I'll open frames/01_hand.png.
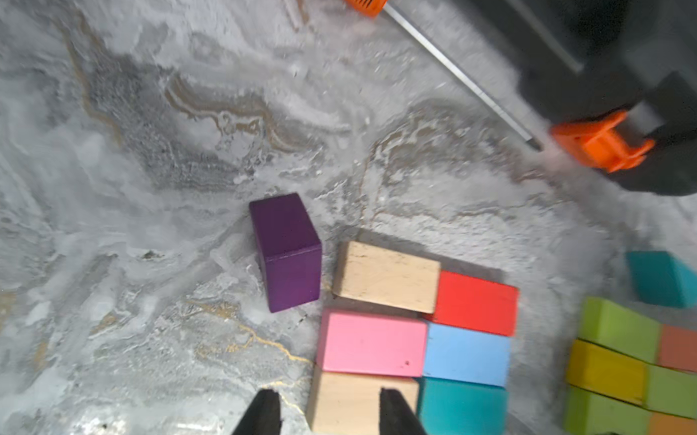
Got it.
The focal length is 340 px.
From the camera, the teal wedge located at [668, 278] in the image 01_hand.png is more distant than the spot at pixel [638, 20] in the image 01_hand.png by 6.9 cm.
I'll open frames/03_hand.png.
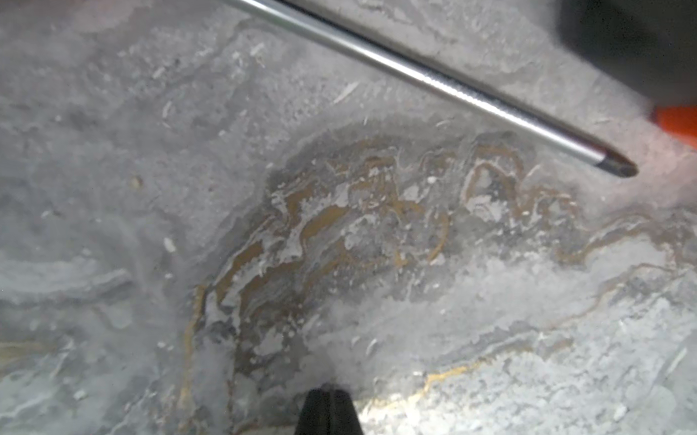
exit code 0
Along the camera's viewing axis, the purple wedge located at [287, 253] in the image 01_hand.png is 15.7 cm out.
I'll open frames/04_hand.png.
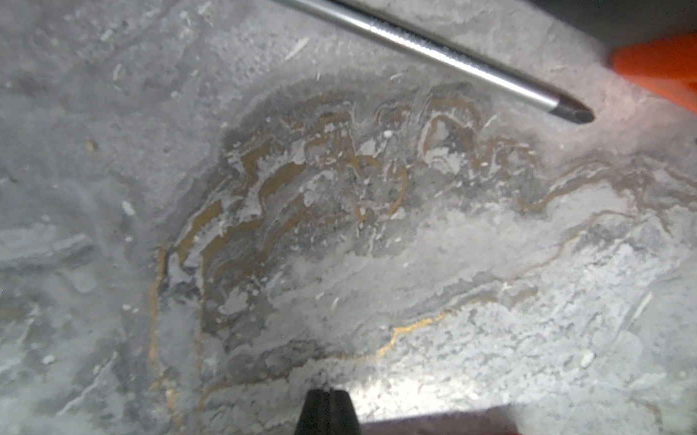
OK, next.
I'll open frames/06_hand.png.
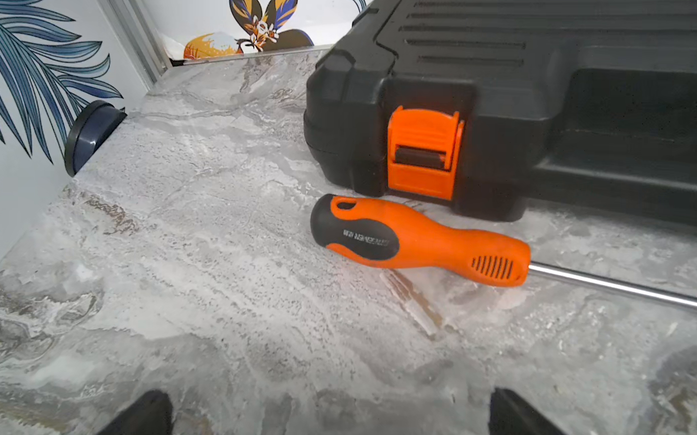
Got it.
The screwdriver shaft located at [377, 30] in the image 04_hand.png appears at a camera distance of 9.2 cm.
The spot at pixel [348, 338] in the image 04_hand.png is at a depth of 10.2 cm.
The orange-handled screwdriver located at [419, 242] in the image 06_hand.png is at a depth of 16.8 cm.
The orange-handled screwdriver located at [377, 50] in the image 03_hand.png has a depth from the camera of 8.9 cm.
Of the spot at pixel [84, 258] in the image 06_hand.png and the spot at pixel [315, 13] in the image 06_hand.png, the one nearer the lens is the spot at pixel [84, 258] in the image 06_hand.png.
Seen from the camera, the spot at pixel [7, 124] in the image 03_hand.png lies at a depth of 7.8 cm.
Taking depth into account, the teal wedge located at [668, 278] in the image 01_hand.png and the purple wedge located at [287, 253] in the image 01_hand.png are 28.0 cm apart.
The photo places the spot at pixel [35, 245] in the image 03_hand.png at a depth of 8.1 cm.
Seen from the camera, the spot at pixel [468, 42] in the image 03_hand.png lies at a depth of 9.6 cm.
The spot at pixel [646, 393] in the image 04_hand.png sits 12.3 cm from the camera.
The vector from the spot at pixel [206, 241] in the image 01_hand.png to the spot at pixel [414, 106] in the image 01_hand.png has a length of 15.1 cm.
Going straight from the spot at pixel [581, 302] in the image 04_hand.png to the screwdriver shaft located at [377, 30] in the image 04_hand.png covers 10.3 cm.
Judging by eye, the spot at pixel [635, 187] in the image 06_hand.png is 14.6 cm from the camera.
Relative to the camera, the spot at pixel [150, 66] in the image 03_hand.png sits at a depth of 8.2 cm.
